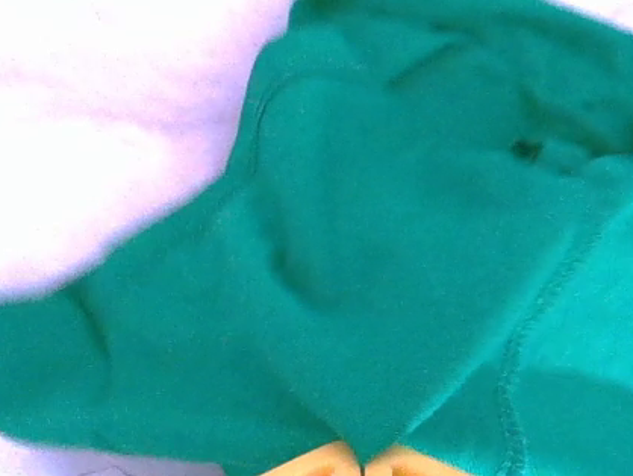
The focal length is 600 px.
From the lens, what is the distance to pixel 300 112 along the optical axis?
193 millimetres

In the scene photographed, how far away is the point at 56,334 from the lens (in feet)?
0.622

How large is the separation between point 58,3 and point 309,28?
85 mm

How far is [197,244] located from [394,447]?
121 millimetres

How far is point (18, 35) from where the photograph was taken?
0.203m

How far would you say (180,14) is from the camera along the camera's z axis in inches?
8.62

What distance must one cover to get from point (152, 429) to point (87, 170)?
0.089 meters

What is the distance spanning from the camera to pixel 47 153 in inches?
7.98

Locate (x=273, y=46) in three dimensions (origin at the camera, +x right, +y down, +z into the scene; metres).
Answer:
(-0.015, -0.068, 0.213)

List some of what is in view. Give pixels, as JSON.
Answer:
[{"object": "t-shirt", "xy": [489, 279]}]

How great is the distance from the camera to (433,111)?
0.222 metres

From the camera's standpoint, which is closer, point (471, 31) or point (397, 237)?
point (397, 237)

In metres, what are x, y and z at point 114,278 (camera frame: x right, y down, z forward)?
(-0.064, 0.013, 0.195)

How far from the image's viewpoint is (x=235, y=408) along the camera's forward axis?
168 mm

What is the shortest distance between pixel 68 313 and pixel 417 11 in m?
0.168

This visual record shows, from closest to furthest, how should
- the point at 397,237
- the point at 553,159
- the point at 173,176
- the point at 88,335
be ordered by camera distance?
the point at 397,237 → the point at 88,335 → the point at 173,176 → the point at 553,159

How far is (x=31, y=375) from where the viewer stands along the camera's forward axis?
18.7 centimetres

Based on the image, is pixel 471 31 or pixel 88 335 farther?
pixel 471 31
